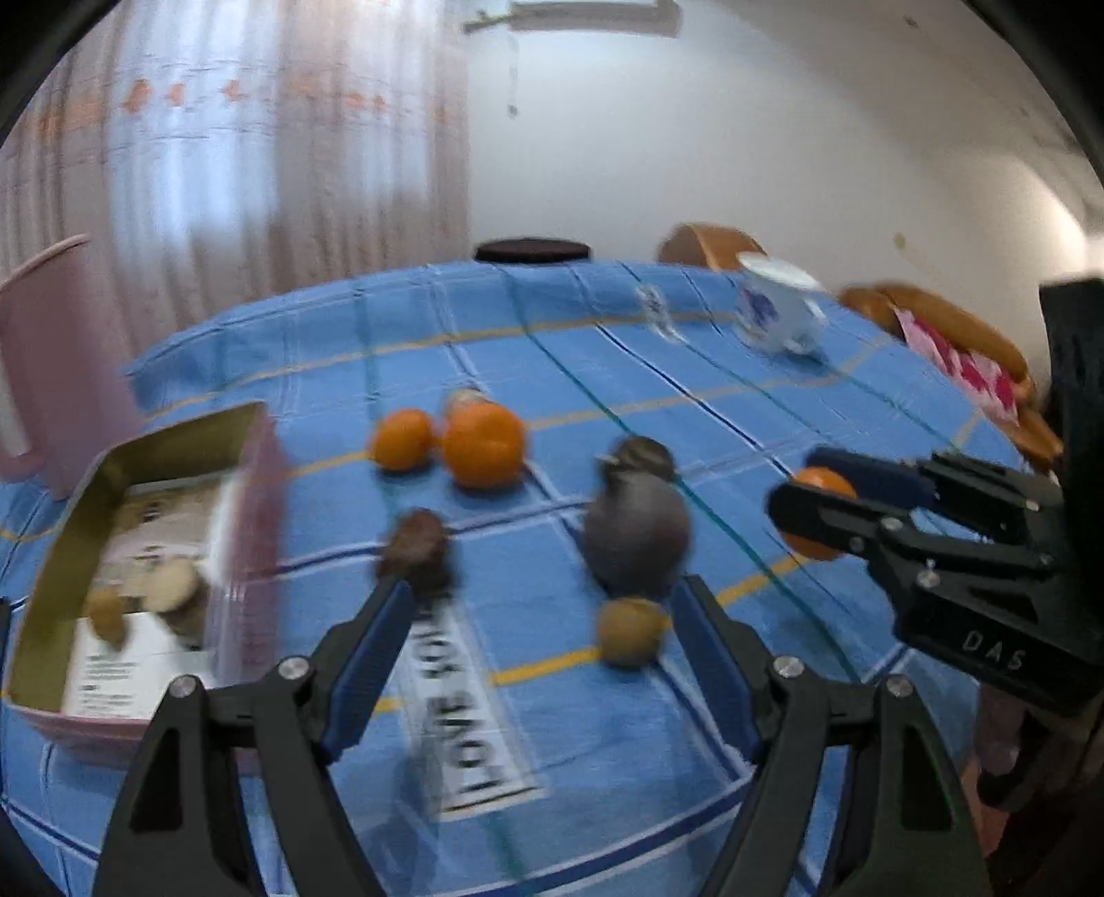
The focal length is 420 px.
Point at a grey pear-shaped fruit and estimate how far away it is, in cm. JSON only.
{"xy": [638, 524], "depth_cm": 15.5}
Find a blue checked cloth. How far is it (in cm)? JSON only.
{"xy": [638, 792], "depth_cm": 10.7}
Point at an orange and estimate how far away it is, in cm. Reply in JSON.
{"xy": [404, 440], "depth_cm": 22.3}
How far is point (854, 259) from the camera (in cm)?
195.7
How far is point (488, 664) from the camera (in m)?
0.15
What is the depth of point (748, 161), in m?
1.76
